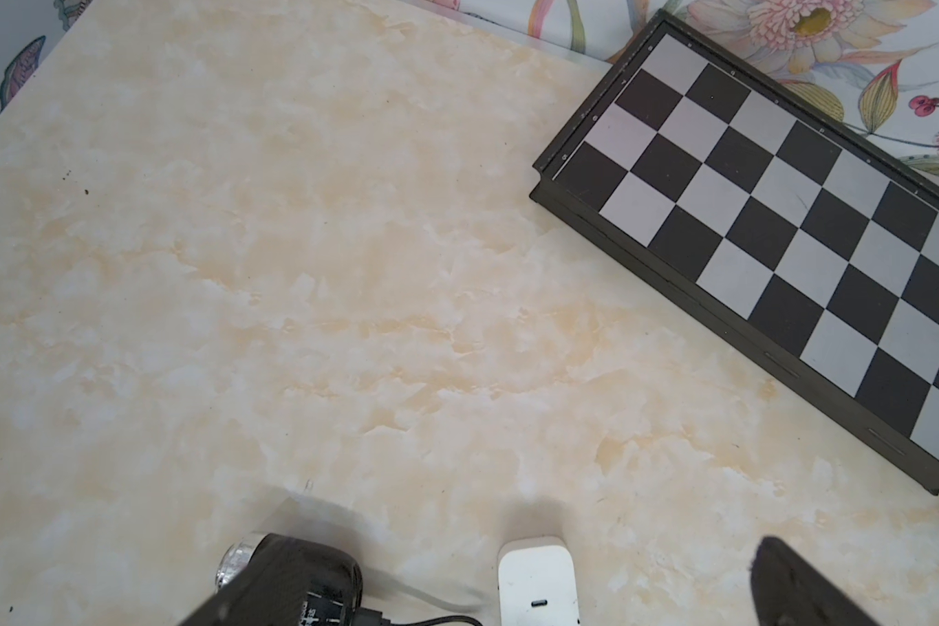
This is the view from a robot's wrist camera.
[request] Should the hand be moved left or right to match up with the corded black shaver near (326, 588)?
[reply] left
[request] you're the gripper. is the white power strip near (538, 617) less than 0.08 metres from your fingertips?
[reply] No
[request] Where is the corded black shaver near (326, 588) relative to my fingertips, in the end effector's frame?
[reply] Left 0.101 metres; down 0.133 metres; forward 0.083 metres
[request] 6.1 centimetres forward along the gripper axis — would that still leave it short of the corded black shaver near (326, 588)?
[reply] Yes
